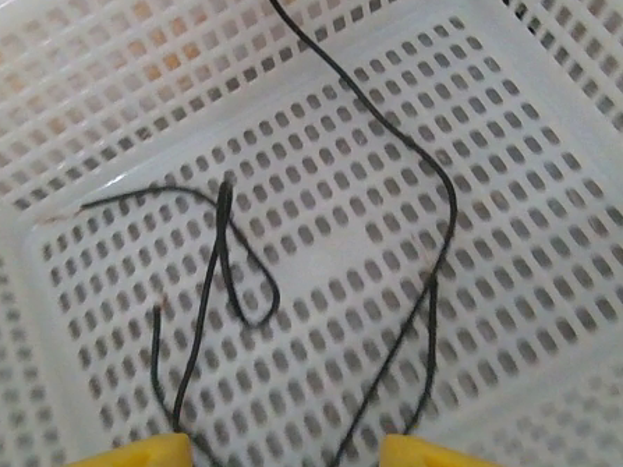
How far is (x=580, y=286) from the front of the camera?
0.238m

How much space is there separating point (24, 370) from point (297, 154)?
16.4 cm

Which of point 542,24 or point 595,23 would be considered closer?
point 595,23

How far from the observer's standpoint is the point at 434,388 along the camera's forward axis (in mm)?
231

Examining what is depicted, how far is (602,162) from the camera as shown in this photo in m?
0.252

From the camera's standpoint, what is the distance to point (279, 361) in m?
0.244

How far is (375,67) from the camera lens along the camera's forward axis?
0.286 m

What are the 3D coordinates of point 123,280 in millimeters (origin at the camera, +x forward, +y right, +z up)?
(268, -95, -24)

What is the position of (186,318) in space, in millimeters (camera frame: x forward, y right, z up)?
(257, -60, -41)

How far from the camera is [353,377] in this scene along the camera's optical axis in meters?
0.238

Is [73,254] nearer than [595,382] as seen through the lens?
No

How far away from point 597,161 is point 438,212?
7.4 centimetres

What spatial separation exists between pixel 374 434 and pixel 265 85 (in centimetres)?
18.0

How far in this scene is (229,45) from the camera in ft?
0.877

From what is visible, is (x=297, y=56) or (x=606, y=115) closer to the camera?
(x=606, y=115)

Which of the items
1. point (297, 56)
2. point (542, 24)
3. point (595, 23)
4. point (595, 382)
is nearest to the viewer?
point (595, 382)

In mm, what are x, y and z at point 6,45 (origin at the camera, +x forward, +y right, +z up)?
(218, -125, 77)

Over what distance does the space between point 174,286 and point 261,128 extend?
9.2 cm

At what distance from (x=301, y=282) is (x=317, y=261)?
0.040ft

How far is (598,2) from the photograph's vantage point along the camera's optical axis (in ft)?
0.758

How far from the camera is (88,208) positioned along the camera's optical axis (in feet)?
0.932

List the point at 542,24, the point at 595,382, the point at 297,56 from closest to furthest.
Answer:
the point at 595,382, the point at 542,24, the point at 297,56

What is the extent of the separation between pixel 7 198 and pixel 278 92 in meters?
0.149
